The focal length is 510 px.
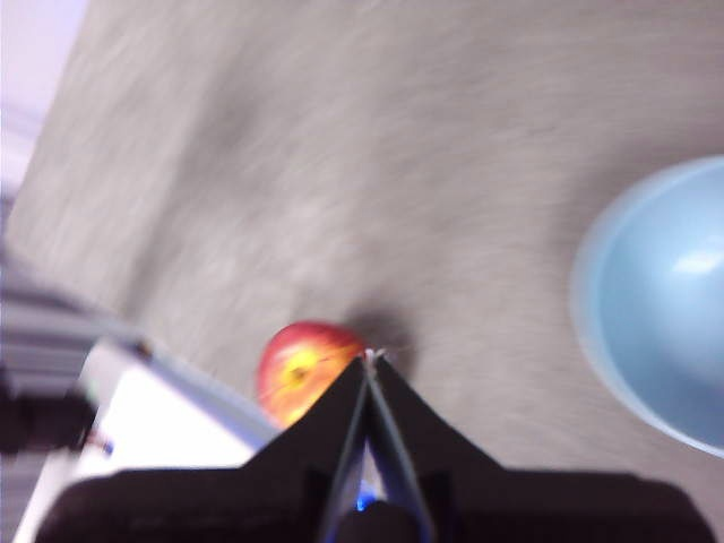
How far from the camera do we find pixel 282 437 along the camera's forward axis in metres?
0.09

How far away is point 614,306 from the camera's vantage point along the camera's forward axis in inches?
10.14

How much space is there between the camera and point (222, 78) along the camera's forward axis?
0.54 m

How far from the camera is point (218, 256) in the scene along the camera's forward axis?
48.5cm

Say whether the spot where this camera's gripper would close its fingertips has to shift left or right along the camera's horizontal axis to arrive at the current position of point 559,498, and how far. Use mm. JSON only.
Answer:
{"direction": "right", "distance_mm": 20}

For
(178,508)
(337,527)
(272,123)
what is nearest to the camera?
(178,508)

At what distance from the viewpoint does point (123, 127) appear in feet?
2.11

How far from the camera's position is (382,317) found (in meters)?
0.37

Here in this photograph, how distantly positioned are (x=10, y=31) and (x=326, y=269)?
73.8cm

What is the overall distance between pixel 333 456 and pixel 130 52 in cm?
74.3

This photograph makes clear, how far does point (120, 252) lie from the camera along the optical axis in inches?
23.03

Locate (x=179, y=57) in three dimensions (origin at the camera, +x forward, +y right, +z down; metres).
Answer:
(0.602, -0.225, -0.250)

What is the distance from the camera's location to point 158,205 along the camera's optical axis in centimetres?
56.1

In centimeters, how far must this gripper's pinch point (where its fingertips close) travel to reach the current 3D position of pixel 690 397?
18.1

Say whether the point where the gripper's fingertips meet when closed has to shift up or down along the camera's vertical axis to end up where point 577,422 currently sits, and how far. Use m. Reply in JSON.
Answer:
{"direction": "down", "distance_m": 0.058}

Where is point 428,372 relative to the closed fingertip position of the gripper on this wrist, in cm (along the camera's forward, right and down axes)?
(20.4, 3.8, 4.2)

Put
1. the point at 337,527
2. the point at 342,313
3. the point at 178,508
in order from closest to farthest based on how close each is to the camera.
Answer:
the point at 178,508, the point at 337,527, the point at 342,313

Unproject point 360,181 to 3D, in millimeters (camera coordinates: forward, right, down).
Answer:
(406, -9, -71)

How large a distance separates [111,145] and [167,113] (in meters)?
0.12

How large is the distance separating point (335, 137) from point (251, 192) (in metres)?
0.10

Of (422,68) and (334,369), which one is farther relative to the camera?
(422,68)

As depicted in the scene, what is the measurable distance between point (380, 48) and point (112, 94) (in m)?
0.44

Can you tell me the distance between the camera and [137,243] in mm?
569

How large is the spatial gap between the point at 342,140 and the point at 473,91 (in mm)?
117

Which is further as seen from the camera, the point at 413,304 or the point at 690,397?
the point at 413,304

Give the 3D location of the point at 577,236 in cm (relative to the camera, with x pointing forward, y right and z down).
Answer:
(30.2, 12.2, -1.9)

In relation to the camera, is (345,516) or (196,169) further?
(196,169)
